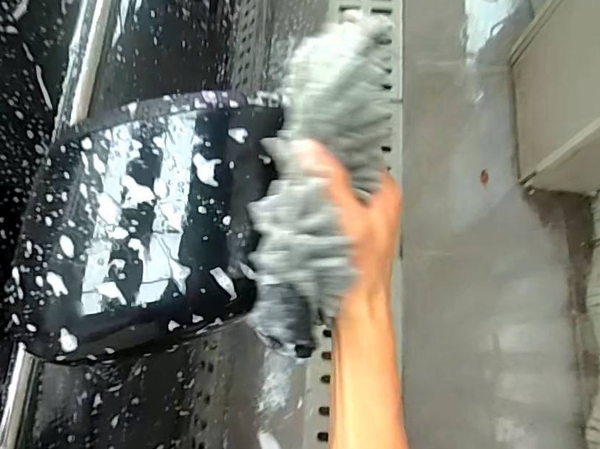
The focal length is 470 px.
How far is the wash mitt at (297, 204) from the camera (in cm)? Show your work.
Edge pixels: (361, 13), (271, 347)
Actual size ≈ 21.3 cm
Size in pixels = √((361 - 271)² + (347 - 13)²) = 346 px
Depth = focal length · actual size / size in pixels = 470 · 21.3 / 346 = 28.9 cm
